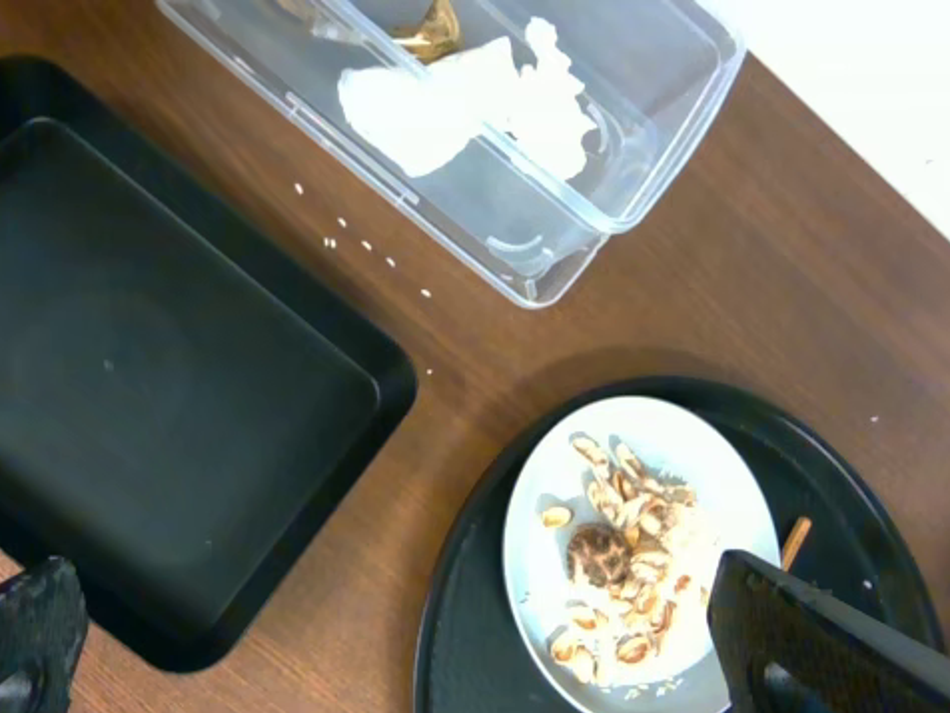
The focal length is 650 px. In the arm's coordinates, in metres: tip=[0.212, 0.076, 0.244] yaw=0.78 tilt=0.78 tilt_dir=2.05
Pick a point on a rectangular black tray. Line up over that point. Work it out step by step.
Rectangular black tray: at (64, 380)
Spot straight below the gripper: (257, 556)
Offset right in the image ≈ -0.102 m
Offset up in the image ≈ 0.084 m
Image right, in the arm's axes = (cos(yaw), sin(yaw)) = (cos(0.78), sin(0.78)) = (0.711, 0.703)
Image up, in the arm's axes = (-sin(yaw), cos(yaw)) = (-0.703, 0.711)
Move = offset right * image right + offset up * image up = -0.102 * (0.711, 0.703) + 0.084 * (-0.703, 0.711) = (-0.132, -0.012) m
Goal = tip + move = (0.212, 0.076) + (-0.132, -0.012) = (0.080, 0.064) m
Distance to move = sqrt((-0.132)^2 + (-0.012)^2) = 0.133 m
Already lined up (within 0.02 m)? 0.133 >= 0.02, so no
